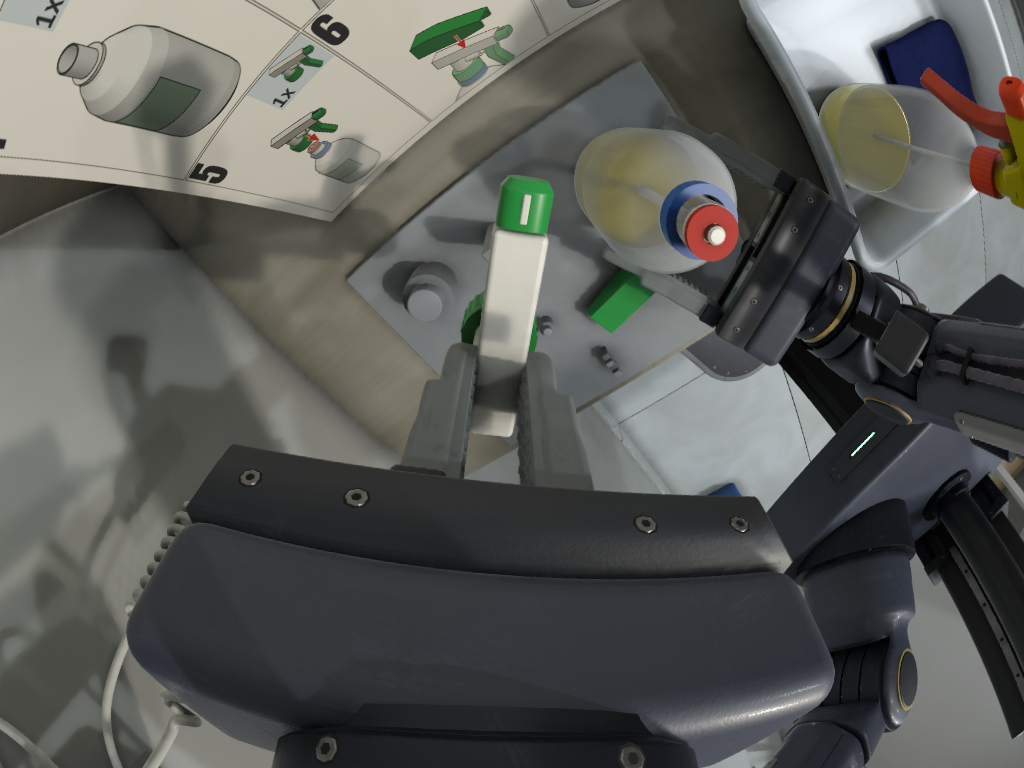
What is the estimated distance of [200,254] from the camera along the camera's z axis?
1.027ft

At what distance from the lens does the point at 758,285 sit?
0.729 ft

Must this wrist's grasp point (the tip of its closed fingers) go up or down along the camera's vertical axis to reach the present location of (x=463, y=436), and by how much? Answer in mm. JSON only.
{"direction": "down", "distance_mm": 18}

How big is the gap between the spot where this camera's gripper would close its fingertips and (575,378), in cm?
22.4

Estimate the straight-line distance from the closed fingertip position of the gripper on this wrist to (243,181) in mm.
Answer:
194

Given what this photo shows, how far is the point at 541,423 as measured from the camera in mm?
119

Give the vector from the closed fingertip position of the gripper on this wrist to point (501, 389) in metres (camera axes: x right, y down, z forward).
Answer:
(0.002, 0.007, -0.011)

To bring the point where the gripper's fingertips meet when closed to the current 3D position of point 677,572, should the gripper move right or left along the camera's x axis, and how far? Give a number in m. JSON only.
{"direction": "right", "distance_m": 0.033}

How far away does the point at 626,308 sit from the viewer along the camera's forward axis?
1.044 ft

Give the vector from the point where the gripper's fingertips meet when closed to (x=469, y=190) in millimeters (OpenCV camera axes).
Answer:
(-25, -133, 126)

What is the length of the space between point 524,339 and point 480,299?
0.052 m

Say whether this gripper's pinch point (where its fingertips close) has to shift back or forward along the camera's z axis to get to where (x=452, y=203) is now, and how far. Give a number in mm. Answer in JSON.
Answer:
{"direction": "forward", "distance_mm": 131}

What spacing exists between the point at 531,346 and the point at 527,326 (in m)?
0.048

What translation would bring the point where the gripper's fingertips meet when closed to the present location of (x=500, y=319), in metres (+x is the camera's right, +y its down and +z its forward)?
(0.002, -0.016, -0.026)

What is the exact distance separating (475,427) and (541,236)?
75mm

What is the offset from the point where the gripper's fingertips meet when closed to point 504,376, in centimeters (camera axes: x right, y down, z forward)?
(0.3, 0.2, -1.4)

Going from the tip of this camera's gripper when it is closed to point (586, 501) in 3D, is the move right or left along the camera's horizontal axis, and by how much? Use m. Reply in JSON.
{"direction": "right", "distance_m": 0.019}

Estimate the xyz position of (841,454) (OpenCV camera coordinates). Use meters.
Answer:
(0.352, 0.075, 0.369)

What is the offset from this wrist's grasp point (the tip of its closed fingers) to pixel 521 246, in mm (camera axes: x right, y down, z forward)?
(8, -36, -39)

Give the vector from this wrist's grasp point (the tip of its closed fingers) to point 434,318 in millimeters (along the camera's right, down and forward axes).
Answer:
(-49, -41, 136)
